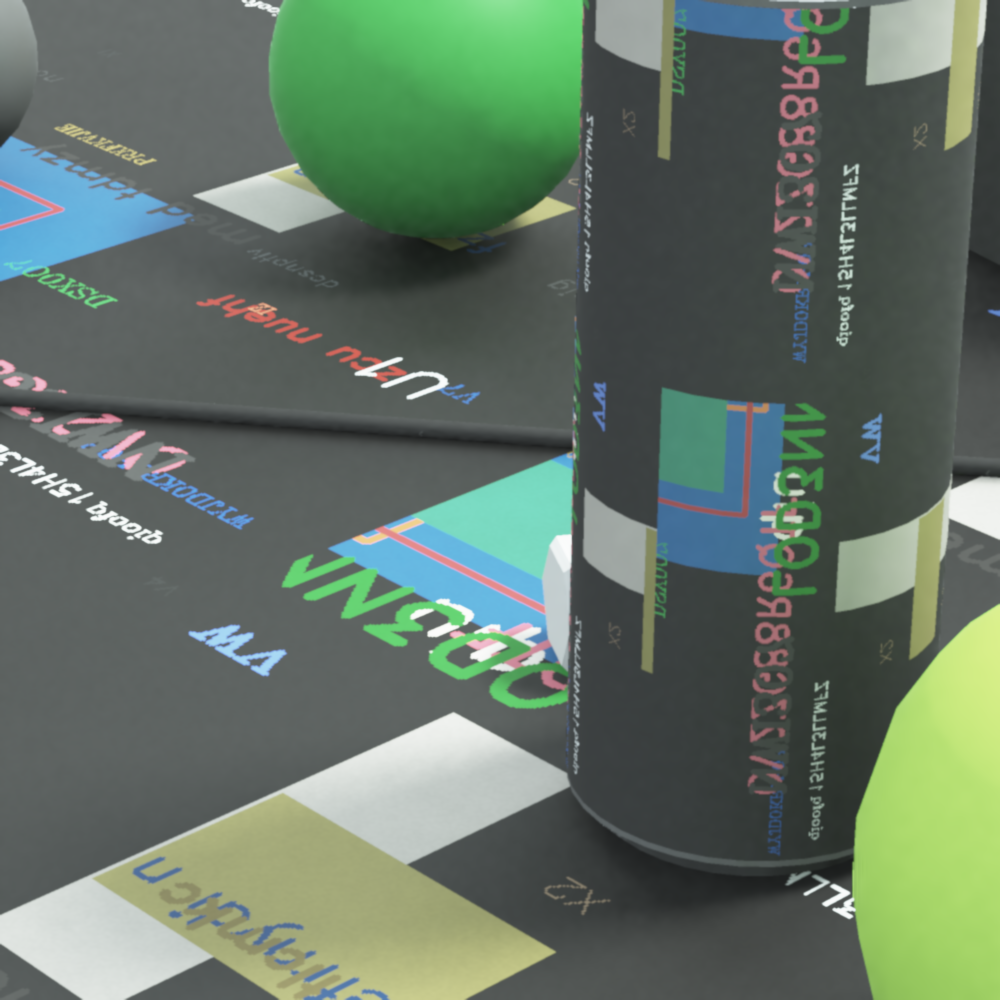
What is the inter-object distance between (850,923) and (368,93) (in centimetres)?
24.5

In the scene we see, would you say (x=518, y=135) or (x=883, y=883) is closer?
(x=883, y=883)

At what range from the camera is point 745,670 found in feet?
1.595

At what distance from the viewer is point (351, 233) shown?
0.725 metres

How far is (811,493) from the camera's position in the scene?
47.5cm

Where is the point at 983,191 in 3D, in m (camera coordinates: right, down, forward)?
(0.096, -0.061, 0.712)

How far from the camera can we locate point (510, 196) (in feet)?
2.295

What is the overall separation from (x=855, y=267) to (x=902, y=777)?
0.076 meters

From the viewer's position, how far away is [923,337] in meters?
0.473

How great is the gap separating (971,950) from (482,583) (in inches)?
7.60

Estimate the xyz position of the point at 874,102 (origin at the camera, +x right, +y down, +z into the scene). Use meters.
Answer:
(0.047, -0.050, 0.453)

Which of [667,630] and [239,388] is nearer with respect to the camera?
[667,630]

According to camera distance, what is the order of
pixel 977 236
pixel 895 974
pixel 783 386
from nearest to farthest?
pixel 895 974
pixel 783 386
pixel 977 236

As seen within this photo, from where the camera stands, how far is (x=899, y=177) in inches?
18.08

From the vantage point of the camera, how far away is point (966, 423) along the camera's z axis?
64.5 centimetres

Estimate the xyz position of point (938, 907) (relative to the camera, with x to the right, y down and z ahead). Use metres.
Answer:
(0.050, 0.047, 0.409)

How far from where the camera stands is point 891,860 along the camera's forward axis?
418mm

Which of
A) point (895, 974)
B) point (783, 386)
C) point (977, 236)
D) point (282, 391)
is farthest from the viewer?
point (977, 236)

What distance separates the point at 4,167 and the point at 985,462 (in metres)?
0.241

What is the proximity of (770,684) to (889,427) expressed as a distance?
0.130ft

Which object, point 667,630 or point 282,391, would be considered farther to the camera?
point 282,391

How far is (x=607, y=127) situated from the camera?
46.7 cm

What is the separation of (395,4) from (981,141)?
121mm
